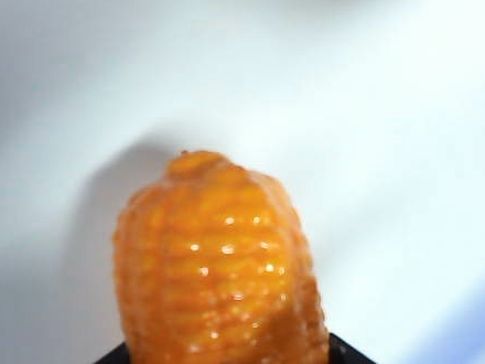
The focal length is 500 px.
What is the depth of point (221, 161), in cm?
11.6
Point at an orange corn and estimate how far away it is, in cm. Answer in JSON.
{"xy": [227, 338], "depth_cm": 10.2}
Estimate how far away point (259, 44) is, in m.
0.160
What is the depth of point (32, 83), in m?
0.147
